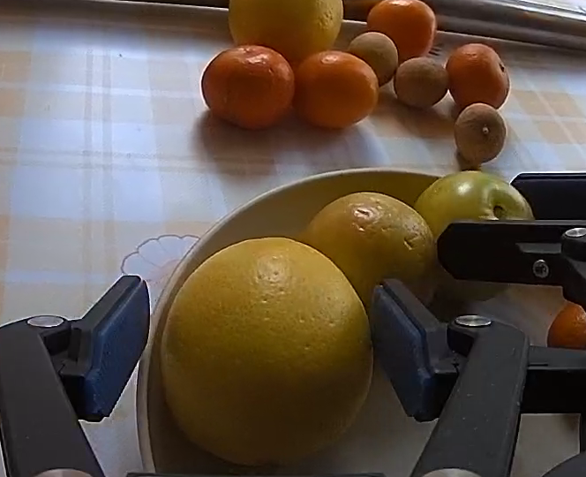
Camera-to-surface at <266, 420> range? No need to be exact. Depth: 15 cm.
Of the surface at <243, 335> and the surface at <206, 117>, which has the smaller depth? That's the surface at <243, 335>.
What's the range from the camera to the surface at <16, 89>? No need to be exact. It's about 26 cm away.
How far is it from the surface at <206, 117> over to the surface at <266, 420>? No need to be exact. 17 cm
What distance separates the surface at <561, 334> from the camera? No need to be exact. 22 cm, roughly.
From the camera, how far is the surface at <103, 30>? No need to be exact. It's 31 cm away.
Let me know the depth of the surface at <187, 33>. No need to be exact. Close to 32 cm.
